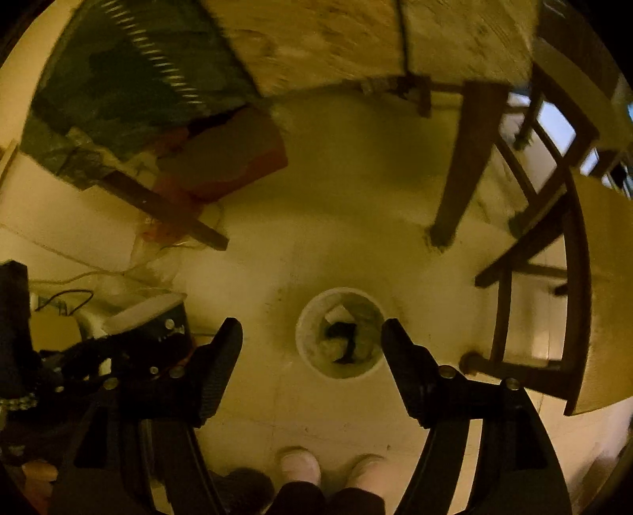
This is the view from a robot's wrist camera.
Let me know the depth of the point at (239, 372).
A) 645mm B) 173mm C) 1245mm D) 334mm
A)
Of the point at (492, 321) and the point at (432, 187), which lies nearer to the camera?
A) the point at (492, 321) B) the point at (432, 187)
A)
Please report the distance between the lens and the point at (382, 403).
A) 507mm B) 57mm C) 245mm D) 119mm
A)
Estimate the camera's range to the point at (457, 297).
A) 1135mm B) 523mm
B)
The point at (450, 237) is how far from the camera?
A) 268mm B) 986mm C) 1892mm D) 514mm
D)
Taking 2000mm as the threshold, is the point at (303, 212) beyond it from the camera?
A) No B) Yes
A)
